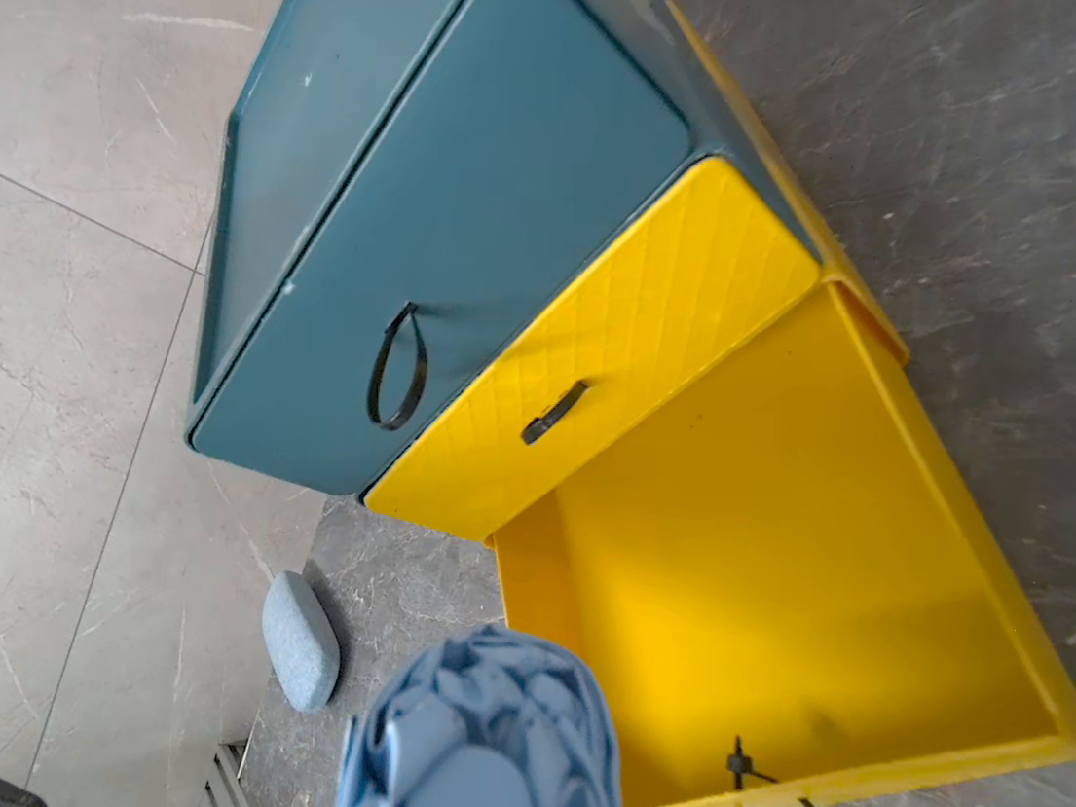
**Could you tell me whether the drawer at x=529, y=144 would fit into a gap 40 mm wide? Reply YES or NO.**
NO

**Where along the depth axis is the drawer at x=529, y=144, counting from the camera?**
Roughly 168 mm

**Could you tell me how long the drawer at x=529, y=144 is in the real world?**
Roughly 182 mm

